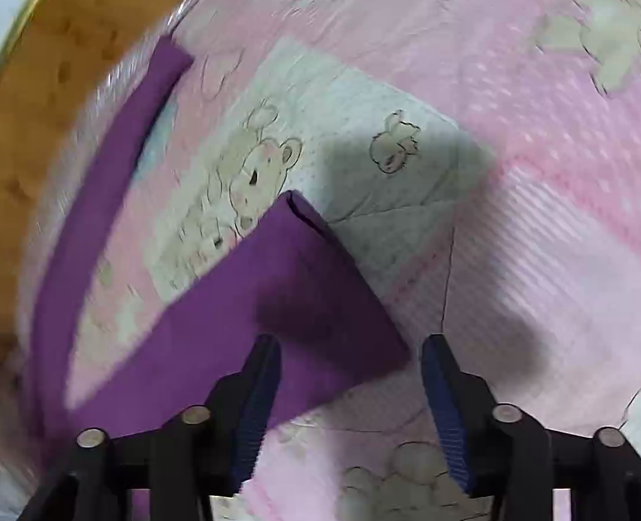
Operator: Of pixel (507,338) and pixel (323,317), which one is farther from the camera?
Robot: pixel (323,317)
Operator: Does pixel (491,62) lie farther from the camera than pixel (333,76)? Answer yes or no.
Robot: no
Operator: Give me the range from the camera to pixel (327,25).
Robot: 22.9 centimetres
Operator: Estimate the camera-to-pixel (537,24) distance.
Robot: 14.5 centimetres
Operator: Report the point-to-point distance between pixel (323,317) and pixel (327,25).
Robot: 20.4 centimetres
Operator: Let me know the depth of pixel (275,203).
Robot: 22.1 centimetres
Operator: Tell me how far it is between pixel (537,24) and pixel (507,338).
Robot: 16.9 centimetres
